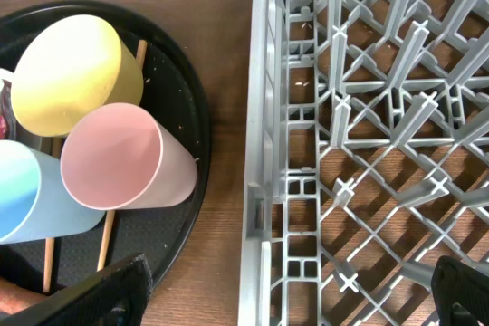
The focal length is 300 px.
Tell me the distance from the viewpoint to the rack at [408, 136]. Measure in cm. 23.0 centimetres
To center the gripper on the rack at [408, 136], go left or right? Right
